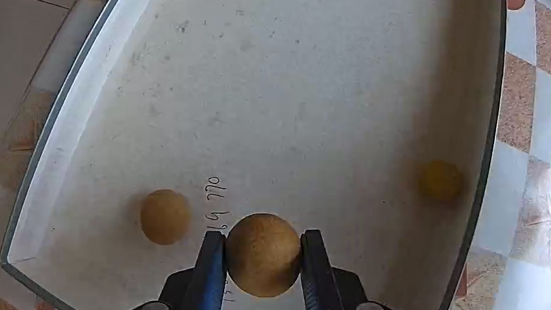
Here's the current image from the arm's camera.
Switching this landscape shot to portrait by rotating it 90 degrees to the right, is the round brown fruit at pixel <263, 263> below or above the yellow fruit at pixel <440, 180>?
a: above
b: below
a: above
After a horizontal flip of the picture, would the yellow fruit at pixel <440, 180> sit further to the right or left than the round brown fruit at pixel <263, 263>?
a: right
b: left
b: left
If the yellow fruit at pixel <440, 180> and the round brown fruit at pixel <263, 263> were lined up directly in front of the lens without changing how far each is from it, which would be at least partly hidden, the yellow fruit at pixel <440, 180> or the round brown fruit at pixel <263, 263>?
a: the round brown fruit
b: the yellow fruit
b: the yellow fruit
